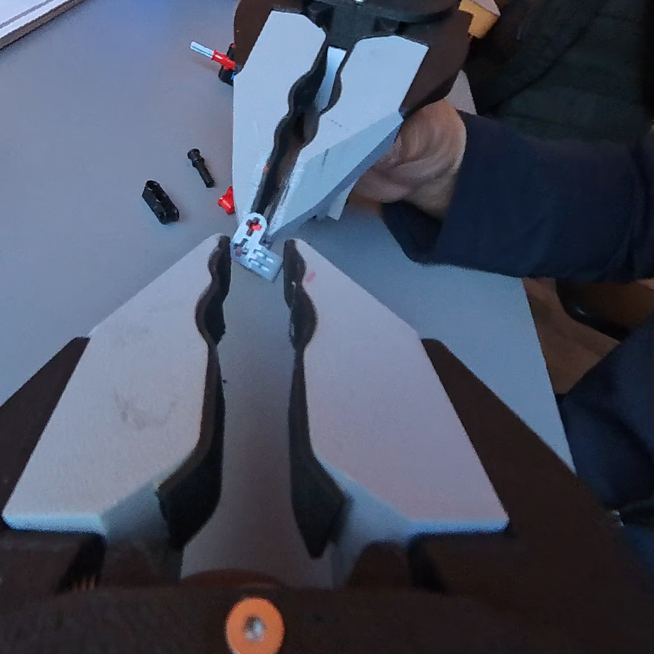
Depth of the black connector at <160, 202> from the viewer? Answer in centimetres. About 21.9 cm from the camera.
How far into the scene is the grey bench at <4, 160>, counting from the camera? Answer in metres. 0.194 m.
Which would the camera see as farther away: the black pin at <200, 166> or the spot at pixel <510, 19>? The spot at pixel <510, 19> is the farther one.
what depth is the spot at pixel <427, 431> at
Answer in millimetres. Looks like 80 mm.
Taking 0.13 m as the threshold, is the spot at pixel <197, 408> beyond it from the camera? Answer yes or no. no
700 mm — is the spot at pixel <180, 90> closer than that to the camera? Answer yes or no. yes
